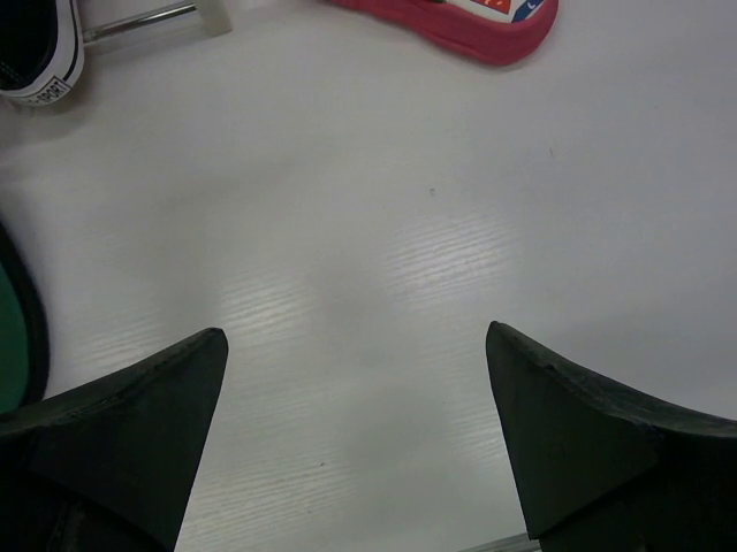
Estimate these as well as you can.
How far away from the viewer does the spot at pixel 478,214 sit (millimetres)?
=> 323 millimetres.
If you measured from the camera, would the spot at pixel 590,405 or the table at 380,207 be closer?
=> The spot at pixel 590,405.
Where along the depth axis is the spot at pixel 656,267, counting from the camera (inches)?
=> 12.4 inches.
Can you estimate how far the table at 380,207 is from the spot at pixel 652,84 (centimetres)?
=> 22.2 centimetres.
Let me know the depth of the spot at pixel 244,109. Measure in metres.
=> 0.337 metres.
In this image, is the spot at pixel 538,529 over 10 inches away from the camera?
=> Nope.
